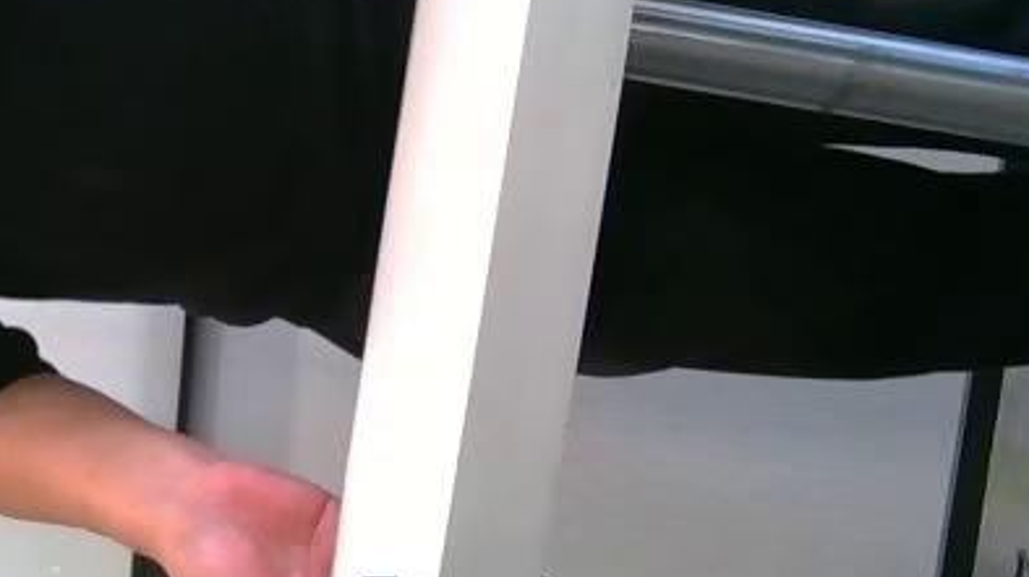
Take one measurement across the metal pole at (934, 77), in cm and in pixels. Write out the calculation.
True span ≈ 2.7 cm
Opposite edges: (926, 129), (940, 44)
Apparent span = sqrt((940 - 926)^2 + (129 - 44)^2) = 86 px
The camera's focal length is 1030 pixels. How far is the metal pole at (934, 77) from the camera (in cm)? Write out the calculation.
Depth = focal length * true span / apparent span = 1030 * 2.7 / 86 = 32.3 cm
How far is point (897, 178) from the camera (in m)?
0.66
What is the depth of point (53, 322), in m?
1.18
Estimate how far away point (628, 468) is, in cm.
126.3
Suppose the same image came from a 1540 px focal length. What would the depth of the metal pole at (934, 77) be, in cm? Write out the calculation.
Depth = focal length * true span / apparent span = 1540 * 2.7 / 86 = 48.3 cm
